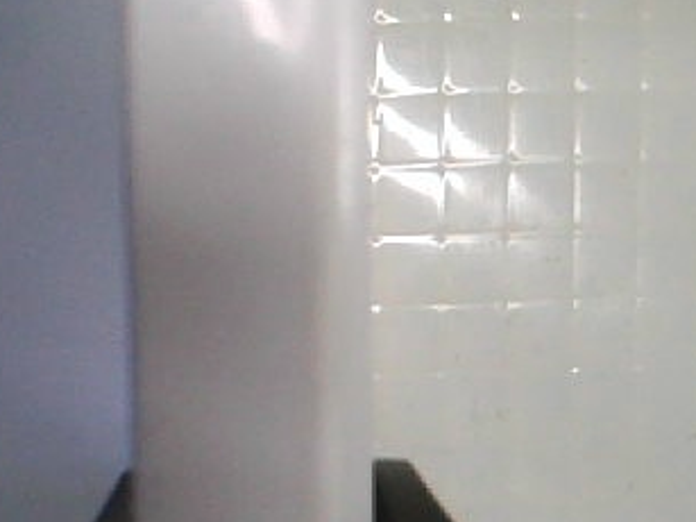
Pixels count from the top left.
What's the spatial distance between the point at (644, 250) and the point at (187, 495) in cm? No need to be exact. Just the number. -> 23
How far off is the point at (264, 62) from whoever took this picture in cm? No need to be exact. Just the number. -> 8
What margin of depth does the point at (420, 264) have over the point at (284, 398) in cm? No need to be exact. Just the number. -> 23
